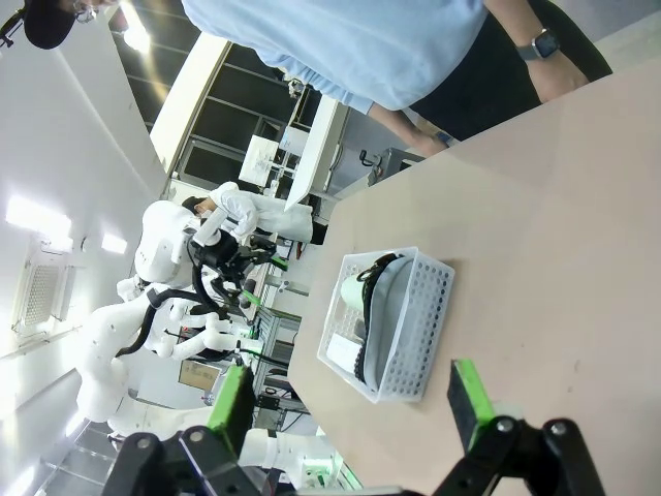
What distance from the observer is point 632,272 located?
245 mm

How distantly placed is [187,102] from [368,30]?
4.79m

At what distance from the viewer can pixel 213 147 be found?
4.81 metres

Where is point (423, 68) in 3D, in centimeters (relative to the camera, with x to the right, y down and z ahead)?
(16.3, -31.3, 55.1)

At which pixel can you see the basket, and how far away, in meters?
(418, 331), 0.490 meters

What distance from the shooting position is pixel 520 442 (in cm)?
9.6

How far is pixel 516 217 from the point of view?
44.1 centimetres

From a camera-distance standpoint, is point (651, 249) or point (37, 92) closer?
point (651, 249)

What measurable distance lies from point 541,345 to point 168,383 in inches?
182.88

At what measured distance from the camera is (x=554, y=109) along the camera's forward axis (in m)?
0.39

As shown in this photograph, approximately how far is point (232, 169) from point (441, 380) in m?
4.82

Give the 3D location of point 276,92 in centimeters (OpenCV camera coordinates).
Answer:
(-65.0, -225.3, 472.9)

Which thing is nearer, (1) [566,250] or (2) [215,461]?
(2) [215,461]

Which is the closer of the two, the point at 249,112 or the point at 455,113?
the point at 455,113

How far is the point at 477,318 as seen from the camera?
471mm

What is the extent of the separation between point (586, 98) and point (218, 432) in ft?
1.54

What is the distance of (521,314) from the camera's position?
1.269 feet

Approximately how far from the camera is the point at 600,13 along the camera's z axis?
1149 mm
